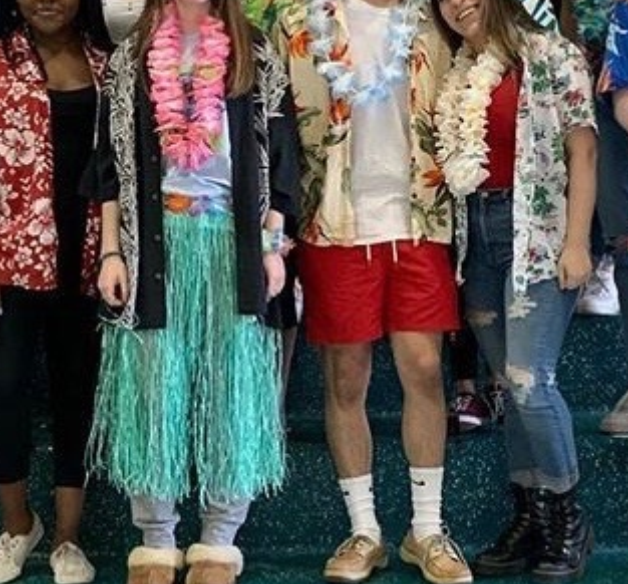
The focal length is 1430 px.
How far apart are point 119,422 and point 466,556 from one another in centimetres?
83

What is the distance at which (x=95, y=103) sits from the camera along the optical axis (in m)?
3.05

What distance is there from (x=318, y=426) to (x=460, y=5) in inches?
43.0

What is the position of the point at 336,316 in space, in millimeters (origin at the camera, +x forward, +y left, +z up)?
(2999, -46, -49)

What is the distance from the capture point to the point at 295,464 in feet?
10.7

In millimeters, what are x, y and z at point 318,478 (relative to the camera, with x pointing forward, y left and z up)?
(3244, -9, -417)

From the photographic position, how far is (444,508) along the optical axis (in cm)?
325

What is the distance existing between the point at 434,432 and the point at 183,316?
583 mm

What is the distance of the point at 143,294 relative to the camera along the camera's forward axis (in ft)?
9.44

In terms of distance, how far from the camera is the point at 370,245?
9.83ft

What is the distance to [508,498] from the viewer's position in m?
3.25

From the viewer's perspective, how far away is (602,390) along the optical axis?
364cm

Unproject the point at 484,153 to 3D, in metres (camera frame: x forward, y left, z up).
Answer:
(2.93, -0.35, 0.28)

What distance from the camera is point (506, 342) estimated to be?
297 centimetres

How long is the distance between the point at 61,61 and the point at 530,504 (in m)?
1.38

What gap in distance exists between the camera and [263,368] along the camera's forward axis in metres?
2.95

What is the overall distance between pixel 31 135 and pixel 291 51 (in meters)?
0.59

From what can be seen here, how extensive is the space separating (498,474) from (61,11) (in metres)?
1.40
